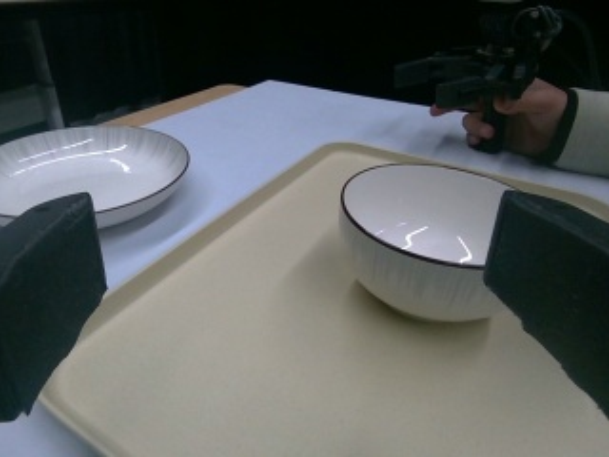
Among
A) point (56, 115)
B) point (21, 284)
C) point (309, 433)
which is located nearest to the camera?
point (21, 284)

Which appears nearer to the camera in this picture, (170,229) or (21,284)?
(21,284)

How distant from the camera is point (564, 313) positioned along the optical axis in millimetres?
76

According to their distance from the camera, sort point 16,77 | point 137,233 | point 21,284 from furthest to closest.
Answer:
1. point 16,77
2. point 137,233
3. point 21,284

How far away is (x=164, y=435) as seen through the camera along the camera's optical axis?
0.17 meters

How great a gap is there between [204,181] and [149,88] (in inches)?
98.87

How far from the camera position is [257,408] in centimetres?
18.8

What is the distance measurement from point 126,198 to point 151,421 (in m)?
0.21

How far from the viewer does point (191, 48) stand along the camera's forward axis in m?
1.40

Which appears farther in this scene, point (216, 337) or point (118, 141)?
point (118, 141)

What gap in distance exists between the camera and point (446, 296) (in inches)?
7.83

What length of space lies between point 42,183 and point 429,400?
1.121 feet

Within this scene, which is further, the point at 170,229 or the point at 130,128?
the point at 130,128

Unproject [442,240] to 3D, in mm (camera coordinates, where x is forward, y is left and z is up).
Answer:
(286, -92, -8)

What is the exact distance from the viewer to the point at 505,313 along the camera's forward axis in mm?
259

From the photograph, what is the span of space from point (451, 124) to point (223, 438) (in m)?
0.52

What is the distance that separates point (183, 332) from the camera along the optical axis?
221 millimetres

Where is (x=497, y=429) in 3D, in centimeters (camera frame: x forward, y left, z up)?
(19.3, -8.6, -9.0)

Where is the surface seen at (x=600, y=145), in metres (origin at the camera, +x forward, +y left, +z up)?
(0.441, -0.295, 0.083)

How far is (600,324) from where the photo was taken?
2.71 inches

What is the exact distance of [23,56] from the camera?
1496 mm

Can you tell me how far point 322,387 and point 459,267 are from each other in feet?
0.28

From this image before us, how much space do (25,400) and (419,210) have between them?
25.8 cm
